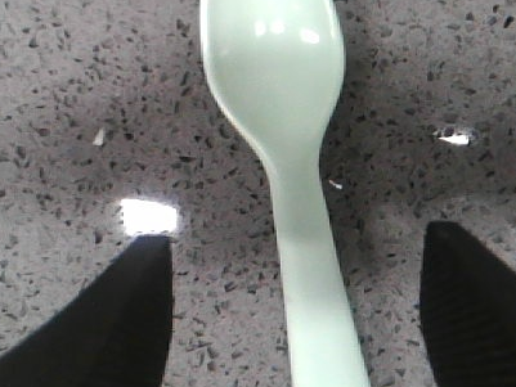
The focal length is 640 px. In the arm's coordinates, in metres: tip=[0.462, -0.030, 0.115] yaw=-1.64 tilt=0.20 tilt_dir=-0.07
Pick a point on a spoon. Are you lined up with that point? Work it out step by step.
Spoon: pixel (276, 72)
Spot straight below the gripper: (292, 201)
Error right in the picture ≈ -0.004 m
Error up in the picture ≈ 0.032 m
Picture right, in the arm's axes = (cos(yaw), sin(yaw)) = (cos(-1.64), sin(-1.64)) = (-0.069, -0.998)
Picture up, in the arm's axes = (-sin(yaw), cos(yaw)) = (0.998, -0.069)
Move = error right × picture right + error up × picture up = -0.004 × (-0.069, -0.998) + 0.032 × (0.998, -0.069) = (0.032, 0.002) m
Goal = tip + move = (0.462, -0.030) + (0.032, 0.002) = (0.494, -0.028) m
Length of the move = √(0.032² + 0.002²) = 0.032 m
Lined up (within 0.02 m)? 0.032 ≥ 0.02, so no
